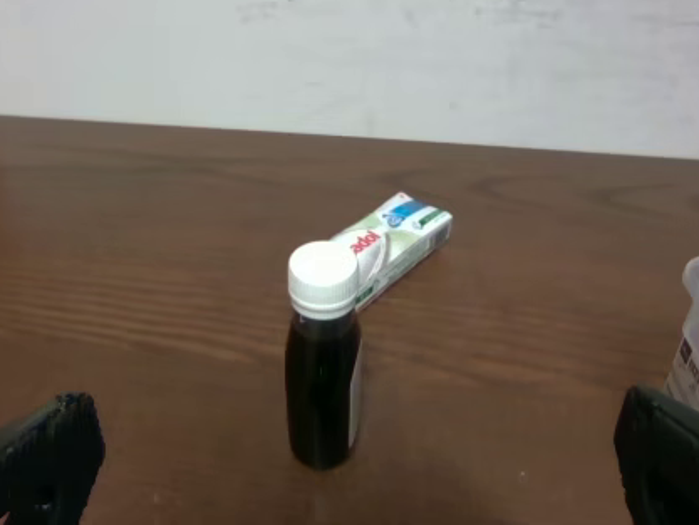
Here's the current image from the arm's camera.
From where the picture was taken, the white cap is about 9 inches away.
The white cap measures 1 inch across.
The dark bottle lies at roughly 9 inches from the camera.
